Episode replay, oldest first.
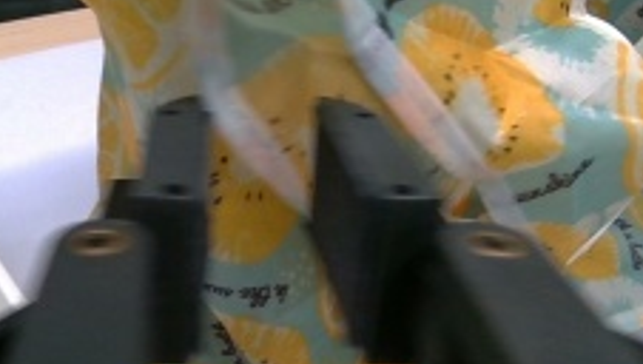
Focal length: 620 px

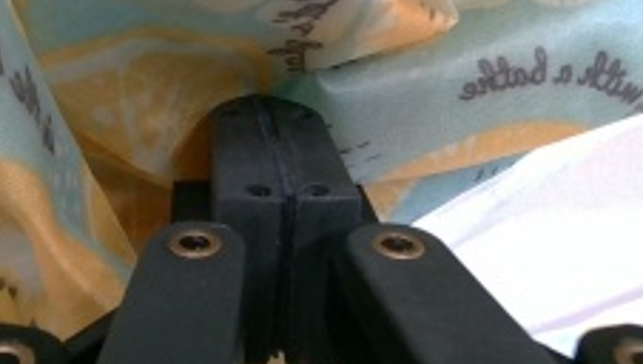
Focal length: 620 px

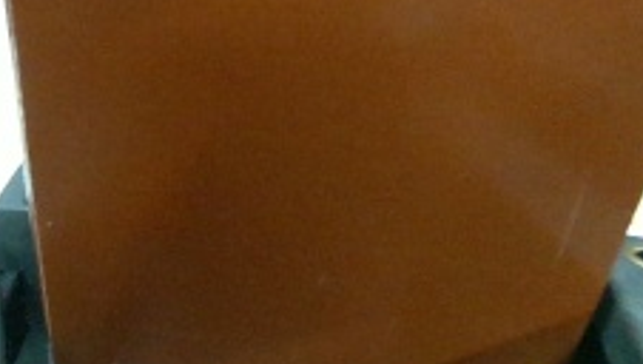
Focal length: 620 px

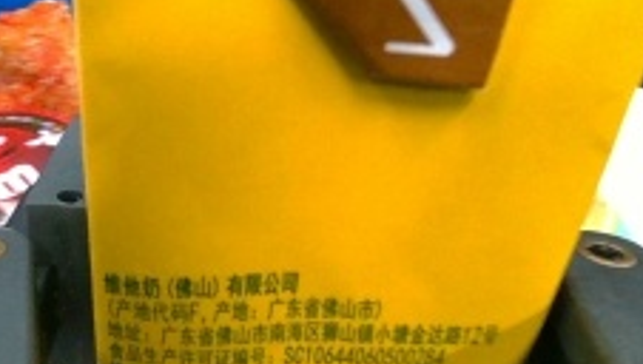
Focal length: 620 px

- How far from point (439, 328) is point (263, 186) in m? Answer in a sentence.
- A string stretched from point (263, 186) to point (439, 328) would measure 0.027 m.
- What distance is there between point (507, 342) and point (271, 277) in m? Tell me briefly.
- distance from point (507, 342) to point (271, 277) is roughly 0.029 m
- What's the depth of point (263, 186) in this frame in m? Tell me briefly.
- Point (263, 186) appears at a camera distance of 0.057 m.
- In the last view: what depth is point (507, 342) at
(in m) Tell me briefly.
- The camera is separated from point (507, 342) by 0.074 m.
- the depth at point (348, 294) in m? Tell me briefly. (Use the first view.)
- The camera sees point (348, 294) at a depth of 0.091 m.
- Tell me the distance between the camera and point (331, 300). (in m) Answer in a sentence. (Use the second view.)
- As far as I can tell, point (331, 300) is 0.083 m from the camera.
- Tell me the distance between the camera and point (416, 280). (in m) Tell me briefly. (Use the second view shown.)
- The picture puts point (416, 280) at a depth of 0.071 m.
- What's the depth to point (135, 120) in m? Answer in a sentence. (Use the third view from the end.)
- From where the picture was taken, point (135, 120) is about 0.102 m away.
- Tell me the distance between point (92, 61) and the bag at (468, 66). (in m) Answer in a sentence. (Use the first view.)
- The bag at (468, 66) lies at a distance from point (92, 61) of about 0.355 m.
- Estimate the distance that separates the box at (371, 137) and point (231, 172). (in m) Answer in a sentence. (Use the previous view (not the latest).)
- As the crow flies, the box at (371, 137) to point (231, 172) is 0.013 m.
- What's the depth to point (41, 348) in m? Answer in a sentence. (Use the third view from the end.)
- Relative to the camera, point (41, 348) sits at a depth of 0.058 m.
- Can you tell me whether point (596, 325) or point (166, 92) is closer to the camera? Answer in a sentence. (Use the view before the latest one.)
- Point (596, 325) and point (166, 92) differ in depth, and the closer of them is point (166, 92).
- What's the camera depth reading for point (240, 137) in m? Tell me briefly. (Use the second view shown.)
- Point (240, 137) appears at a camera distance of 0.096 m.
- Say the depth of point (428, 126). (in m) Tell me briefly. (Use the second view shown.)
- The distance from the camera to point (428, 126) is 0.110 m.
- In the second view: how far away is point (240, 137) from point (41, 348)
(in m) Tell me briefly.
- The straight-line distance between point (41, 348) and point (240, 137) is 0.048 m.
